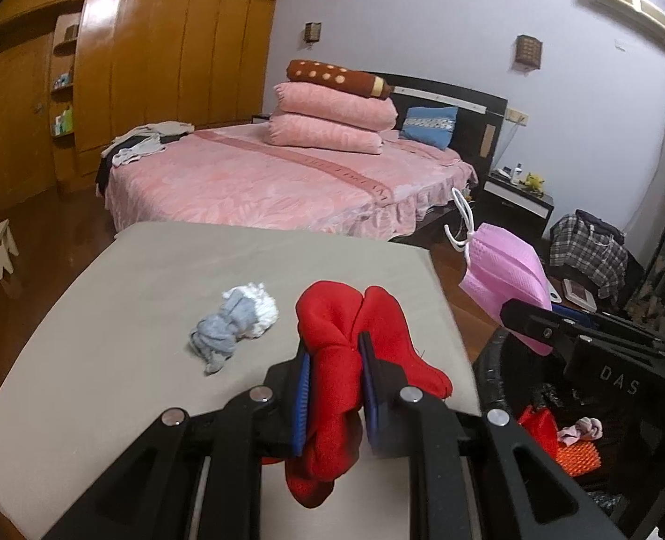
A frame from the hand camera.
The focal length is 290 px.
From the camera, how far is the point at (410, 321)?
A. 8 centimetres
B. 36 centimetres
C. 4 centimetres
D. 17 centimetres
B.
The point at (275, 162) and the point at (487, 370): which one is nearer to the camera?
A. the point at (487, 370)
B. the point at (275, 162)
A.
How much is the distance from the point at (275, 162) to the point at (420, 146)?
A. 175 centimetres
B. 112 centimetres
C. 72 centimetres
B.
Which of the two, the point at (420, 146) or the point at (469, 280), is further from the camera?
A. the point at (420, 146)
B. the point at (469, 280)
A.
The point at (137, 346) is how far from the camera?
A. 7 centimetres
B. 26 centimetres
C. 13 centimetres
B.
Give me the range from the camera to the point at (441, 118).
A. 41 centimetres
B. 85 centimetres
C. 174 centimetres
C.
